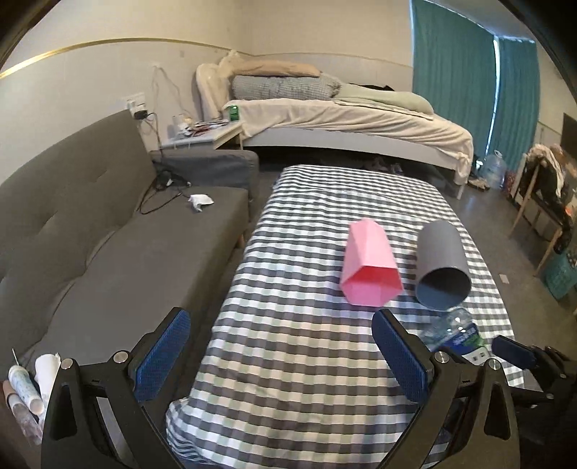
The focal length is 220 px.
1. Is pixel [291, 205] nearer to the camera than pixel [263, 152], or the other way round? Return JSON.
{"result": "pixel [291, 205]"}
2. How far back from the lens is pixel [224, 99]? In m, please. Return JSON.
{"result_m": 1.46}
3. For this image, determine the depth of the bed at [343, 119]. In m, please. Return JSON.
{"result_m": 1.31}
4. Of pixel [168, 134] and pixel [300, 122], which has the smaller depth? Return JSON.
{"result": "pixel [168, 134]"}
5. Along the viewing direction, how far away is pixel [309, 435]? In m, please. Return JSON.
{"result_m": 0.13}
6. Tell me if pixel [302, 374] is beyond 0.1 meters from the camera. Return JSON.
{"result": true}
